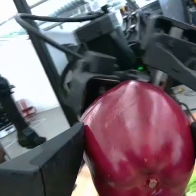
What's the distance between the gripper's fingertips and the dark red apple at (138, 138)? 1.0 inches from the fingertips.
